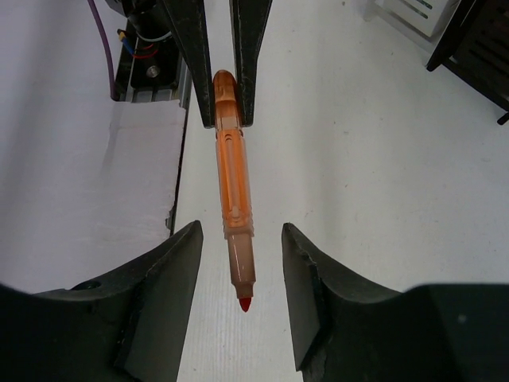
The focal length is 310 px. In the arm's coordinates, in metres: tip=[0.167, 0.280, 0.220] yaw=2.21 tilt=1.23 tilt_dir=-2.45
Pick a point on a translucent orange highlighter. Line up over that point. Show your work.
Translucent orange highlighter: at (231, 146)
Where the gripper would land: (241, 230)
Offset right in the picture ~ -0.001 m
Offset up in the picture ~ 0.032 m
Picture right, in the arm's axes = (cos(yaw), sin(yaw)) = (cos(2.21), sin(2.21)) = (-0.597, 0.803)
Picture up, in the arm's axes = (-sin(yaw), cos(yaw)) = (-0.803, -0.597)
Move = offset right * picture right + offset up * picture up = -0.001 * (-0.597, 0.803) + 0.032 * (-0.803, -0.597) = (-0.025, -0.020) m
Target = tip + move = (0.167, 0.280) + (-0.025, -0.020) = (0.142, 0.260) m
Distance to move = sqrt((-0.025)**2 + (-0.020)**2) = 0.032 m
Lined up before moving (within 0.02 m)? 0.032 >= 0.02, so no
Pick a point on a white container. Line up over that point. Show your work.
White container: at (428, 16)
Where the gripper would land: (241, 230)
Offset right in the picture ~ 0.181 m
Offset up in the picture ~ 0.273 m
Picture right, in the arm's axes = (cos(yaw), sin(yaw)) = (cos(2.21), sin(2.21)) = (-0.597, 0.803)
Picture up, in the arm's axes = (-sin(yaw), cos(yaw)) = (-0.803, -0.597)
Move = offset right * picture right + offset up * picture up = 0.181 * (-0.597, 0.803) + 0.273 * (-0.803, -0.597) = (-0.327, -0.018) m
Target = tip + move = (0.167, 0.280) + (-0.327, -0.018) = (-0.160, 0.262) m
Distance to move = sqrt((-0.327)**2 + (-0.018)**2) = 0.327 m
Lined up before moving (within 0.02 m)? 0.327 >= 0.02, so no
